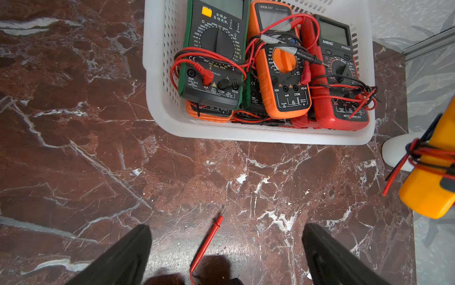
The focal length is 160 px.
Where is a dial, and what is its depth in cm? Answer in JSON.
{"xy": [215, 40], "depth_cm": 20.0}
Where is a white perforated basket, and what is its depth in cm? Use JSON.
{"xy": [165, 23], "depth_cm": 17.6}
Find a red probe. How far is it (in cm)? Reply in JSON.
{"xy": [217, 224], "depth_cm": 26.5}
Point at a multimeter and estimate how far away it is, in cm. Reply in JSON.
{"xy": [286, 99], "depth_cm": 23.7}
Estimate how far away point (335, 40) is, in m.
0.267
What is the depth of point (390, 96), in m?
0.472
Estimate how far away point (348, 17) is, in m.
0.298
